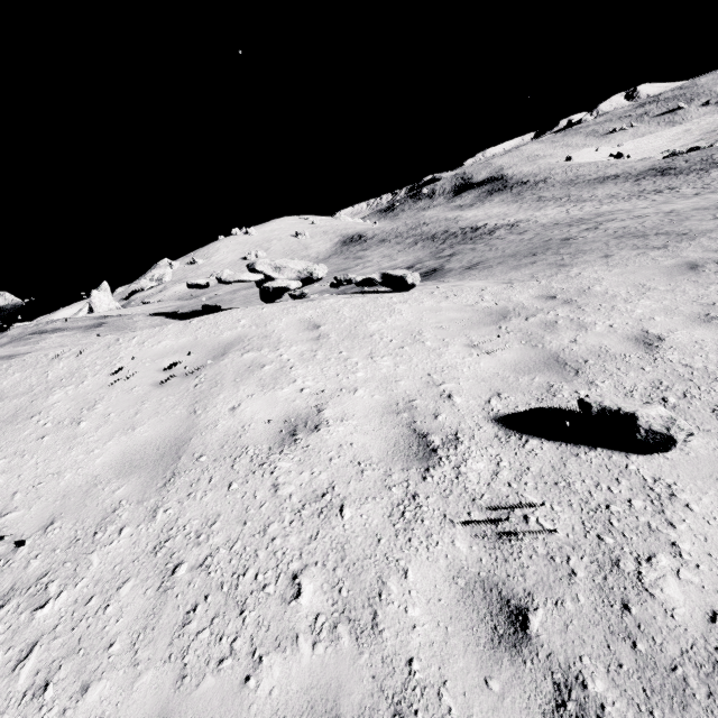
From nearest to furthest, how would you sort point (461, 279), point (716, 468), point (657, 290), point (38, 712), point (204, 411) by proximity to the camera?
1. point (38, 712)
2. point (716, 468)
3. point (204, 411)
4. point (657, 290)
5. point (461, 279)

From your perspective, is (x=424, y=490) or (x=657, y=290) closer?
(x=424, y=490)

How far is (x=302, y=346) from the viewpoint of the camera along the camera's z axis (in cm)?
480

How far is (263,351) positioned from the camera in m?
4.65

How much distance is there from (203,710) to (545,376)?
3960mm

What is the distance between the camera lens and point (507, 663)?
5.65 feet

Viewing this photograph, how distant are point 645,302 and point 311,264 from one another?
19.8 feet

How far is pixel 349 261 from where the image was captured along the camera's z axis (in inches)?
2653

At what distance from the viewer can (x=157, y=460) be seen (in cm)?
325

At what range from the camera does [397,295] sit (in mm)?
6668

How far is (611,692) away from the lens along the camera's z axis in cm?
156

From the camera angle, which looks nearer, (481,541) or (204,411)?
(481,541)

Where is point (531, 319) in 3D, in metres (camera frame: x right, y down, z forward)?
(2.73, -0.63, 5.70)

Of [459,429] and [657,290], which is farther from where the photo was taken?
[657,290]

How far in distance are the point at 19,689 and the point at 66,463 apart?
6.58 ft

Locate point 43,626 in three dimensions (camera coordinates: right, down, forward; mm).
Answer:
(-1945, 1648, 2211)

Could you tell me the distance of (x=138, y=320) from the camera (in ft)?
27.9

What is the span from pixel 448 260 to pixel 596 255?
12.9m

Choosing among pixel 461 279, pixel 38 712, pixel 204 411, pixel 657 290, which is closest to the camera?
pixel 38 712

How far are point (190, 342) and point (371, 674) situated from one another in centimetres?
464

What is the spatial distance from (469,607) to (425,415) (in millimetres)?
1733

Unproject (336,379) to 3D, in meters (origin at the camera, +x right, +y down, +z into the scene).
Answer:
(-0.26, 0.24, 4.07)

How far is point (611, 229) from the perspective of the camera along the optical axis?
49.9 feet
